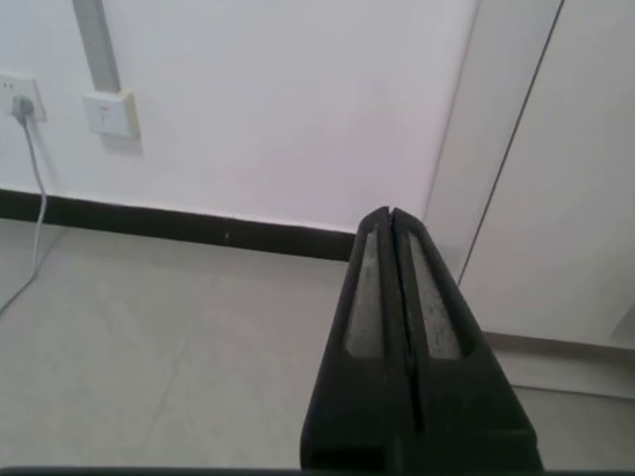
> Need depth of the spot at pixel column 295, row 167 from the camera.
Estimated at 65.3 cm.
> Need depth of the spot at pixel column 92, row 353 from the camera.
Estimated at 59.7 cm.
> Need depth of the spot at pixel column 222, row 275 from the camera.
Estimated at 69.9 cm.
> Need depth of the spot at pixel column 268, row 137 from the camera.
Estimated at 63.0 cm.
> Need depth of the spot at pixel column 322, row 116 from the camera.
Estimated at 60.4 cm.
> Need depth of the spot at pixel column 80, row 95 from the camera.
Estimated at 62.2 cm.
